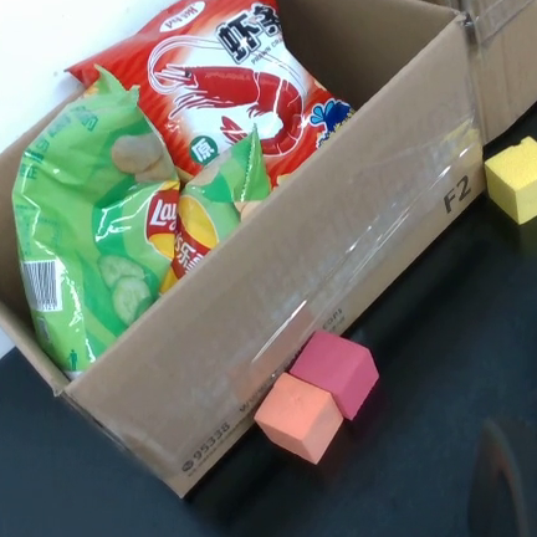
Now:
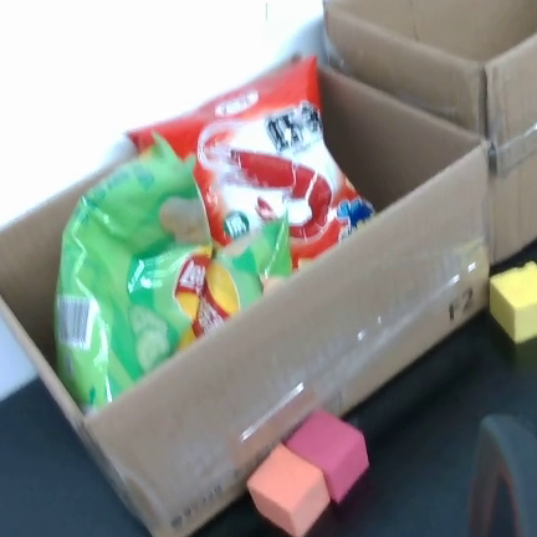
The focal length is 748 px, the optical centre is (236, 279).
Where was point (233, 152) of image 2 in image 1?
[187, 71]
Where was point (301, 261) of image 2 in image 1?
[280, 178]
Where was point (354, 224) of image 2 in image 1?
[332, 128]
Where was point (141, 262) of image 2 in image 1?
[103, 210]
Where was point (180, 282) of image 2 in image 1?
[151, 224]
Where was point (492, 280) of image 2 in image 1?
[488, 163]
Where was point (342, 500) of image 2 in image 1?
[355, 416]
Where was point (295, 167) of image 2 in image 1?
[257, 76]
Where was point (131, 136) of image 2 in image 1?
[73, 72]
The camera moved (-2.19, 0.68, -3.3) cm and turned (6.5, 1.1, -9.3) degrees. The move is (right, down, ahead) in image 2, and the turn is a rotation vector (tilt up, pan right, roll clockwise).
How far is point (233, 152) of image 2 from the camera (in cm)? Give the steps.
Same point in image 1: (187, 71)
Lens distortion: small
With the camera's turn undone = (187, 71) rotated by (-6.5, -1.1, 9.3) degrees = (201, 153)
Parallax in x = 201 - 233 = -32 px
Pixels from centre = 201 - 236 = -35 px
Depth = (focal length * move right - pixels from centre * move ahead) / parallax = (748 * (-2.19) - (-35) * (-3.3)) / (-32) = (-1638.12 - 115.5) / (-32) = -1753.62 / (-32) = 54.8 cm
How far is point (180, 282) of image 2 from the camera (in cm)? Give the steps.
Same point in image 1: (151, 224)
Lens distortion: small
With the camera's turn undone = (151, 224) rotated by (-6.5, -1.1, 9.3) degrees = (140, 294)
Parallax in x = 140 - 180 = -40 px
Pixels from centre = 140 - 236 = -96 px
Depth = (focal length * move right - pixels from centre * move ahead) / parallax = (748 * (-2.19) - (-96) * (-3.3)) / (-40) = (-1638.12 - 316.8) / (-40) = -1954.92 / (-40) = 48.9 cm
